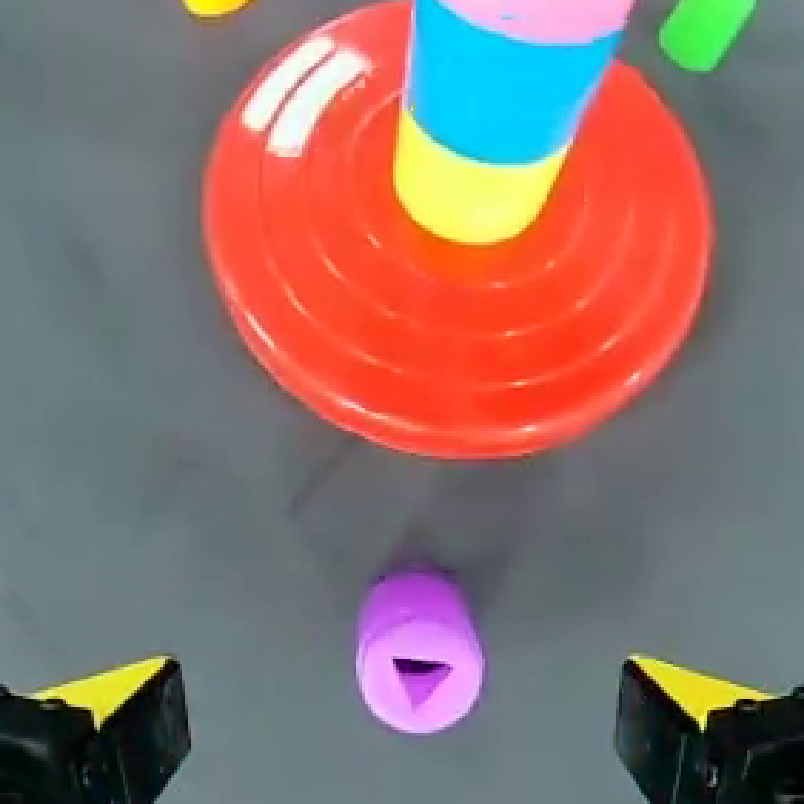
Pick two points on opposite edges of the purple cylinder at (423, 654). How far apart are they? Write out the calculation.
Physical size ≈ 2.9 cm
Edge pixels: (357, 654), (480, 654)
Apparent size = 480 - 357 = 123 px
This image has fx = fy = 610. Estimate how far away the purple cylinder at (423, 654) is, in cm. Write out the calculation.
Depth = focal length · physical size / apparent size = 610 · 2.9 / 123 = 14.4 cm
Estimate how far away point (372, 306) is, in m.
0.169
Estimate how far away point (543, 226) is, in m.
0.170
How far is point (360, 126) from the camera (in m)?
0.169
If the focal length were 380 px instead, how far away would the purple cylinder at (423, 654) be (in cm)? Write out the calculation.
Depth = focal length · physical size / apparent size = 380 · 2.9 / 123 = 9.0 cm
